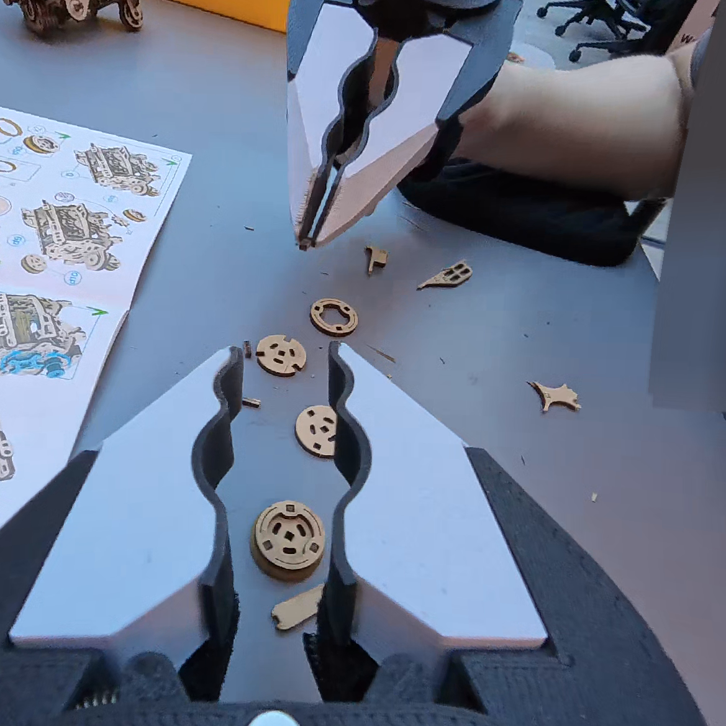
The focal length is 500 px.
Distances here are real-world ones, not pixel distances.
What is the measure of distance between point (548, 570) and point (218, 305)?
8.28 inches

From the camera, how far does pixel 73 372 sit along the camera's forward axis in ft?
0.628

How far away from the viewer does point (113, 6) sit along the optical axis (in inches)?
17.49

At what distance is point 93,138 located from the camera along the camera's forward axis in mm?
307

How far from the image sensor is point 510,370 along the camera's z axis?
28.7 centimetres

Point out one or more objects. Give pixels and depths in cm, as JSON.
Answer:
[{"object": "grey bench", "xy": [222, 108], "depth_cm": 38.1}, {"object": "wheel", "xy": [287, 541], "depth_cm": 17.7}]

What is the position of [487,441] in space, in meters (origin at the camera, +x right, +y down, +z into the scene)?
(0.057, 0.039, 0.247)

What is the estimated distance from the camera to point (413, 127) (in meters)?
0.200

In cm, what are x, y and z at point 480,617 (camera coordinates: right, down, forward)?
(1.5, 3.4, 6.7)

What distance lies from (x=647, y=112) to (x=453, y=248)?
158mm

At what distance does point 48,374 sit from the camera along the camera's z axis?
0.614 feet

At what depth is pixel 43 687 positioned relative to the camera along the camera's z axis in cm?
5.1

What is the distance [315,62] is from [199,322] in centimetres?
12.0

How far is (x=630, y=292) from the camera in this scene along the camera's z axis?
1.239ft
